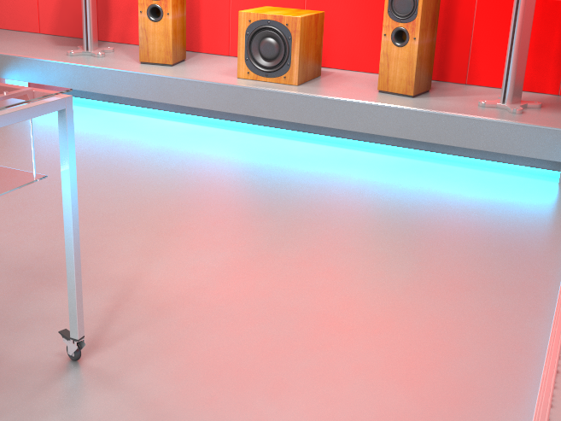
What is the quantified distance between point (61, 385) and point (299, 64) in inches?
99.7

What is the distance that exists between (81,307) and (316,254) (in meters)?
0.95

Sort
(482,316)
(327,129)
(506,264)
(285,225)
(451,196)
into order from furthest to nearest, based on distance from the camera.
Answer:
(327,129), (451,196), (285,225), (506,264), (482,316)

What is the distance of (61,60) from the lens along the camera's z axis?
4.40 meters

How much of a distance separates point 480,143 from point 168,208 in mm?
1518

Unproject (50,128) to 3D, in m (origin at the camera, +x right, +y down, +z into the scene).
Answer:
(-1.19, -0.43, 3.93)

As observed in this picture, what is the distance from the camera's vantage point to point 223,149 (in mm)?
3715

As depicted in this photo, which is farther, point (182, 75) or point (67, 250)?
point (182, 75)

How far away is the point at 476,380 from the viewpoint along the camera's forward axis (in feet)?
6.22

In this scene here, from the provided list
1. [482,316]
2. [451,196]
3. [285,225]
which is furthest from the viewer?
[451,196]

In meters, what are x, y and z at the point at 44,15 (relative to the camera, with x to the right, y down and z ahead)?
(-1.64, -1.36, 5.26)

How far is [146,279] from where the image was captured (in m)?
2.35

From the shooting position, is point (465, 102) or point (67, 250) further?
point (465, 102)

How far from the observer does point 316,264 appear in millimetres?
2501

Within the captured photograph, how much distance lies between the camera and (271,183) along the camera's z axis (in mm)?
3260

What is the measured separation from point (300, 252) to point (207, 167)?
0.99 metres

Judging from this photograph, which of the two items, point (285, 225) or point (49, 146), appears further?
point (49, 146)

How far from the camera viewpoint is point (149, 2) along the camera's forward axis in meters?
4.27

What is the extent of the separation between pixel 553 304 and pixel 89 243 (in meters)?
1.52

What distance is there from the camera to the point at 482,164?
12.0 ft

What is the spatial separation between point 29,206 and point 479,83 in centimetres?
255

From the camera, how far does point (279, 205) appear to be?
3.01 meters

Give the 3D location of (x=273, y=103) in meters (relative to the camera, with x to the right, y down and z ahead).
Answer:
(-0.03, -0.55, 3.89)
